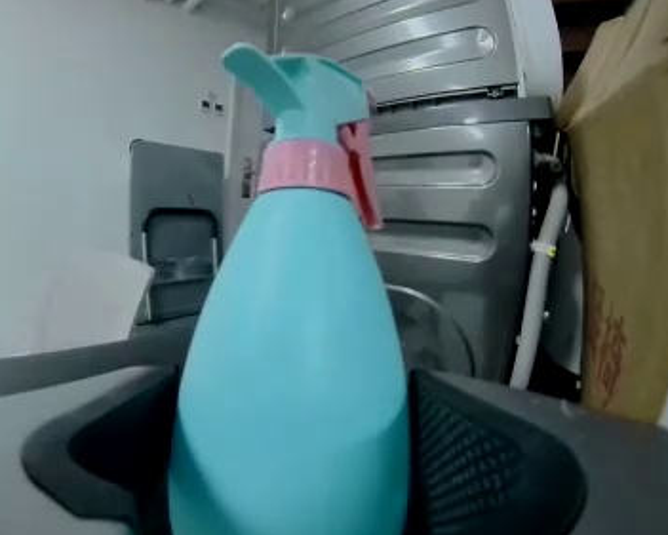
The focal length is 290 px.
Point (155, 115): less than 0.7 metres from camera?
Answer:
no
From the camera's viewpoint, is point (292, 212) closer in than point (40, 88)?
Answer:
yes
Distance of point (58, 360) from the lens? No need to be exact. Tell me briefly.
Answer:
Estimated at 0.18 metres.
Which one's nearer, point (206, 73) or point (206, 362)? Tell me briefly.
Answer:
Point (206, 362), it seems.
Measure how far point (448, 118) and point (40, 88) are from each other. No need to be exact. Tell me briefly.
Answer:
Straight line: 1.92 metres.
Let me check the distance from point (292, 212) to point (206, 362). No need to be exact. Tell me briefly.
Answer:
Roughly 0.05 metres.
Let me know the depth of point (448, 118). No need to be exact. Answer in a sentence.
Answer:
It's about 0.35 metres away.
